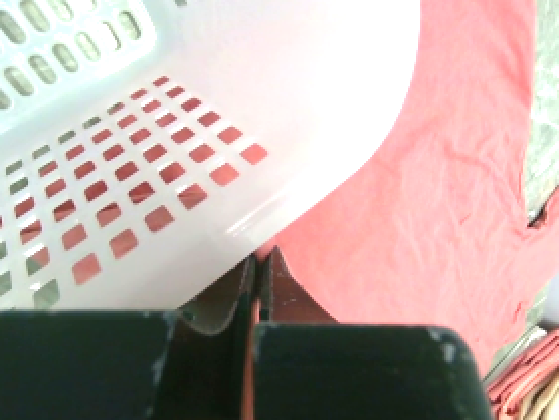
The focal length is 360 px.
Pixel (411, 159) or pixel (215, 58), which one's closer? pixel (215, 58)
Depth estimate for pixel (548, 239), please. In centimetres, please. about 49.8 cm
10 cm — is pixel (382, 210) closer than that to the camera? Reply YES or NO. NO
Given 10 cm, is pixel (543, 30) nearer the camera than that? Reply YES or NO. NO
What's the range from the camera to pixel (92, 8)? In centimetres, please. about 14.7 cm
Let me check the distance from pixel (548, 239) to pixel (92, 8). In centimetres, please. about 59.2 cm
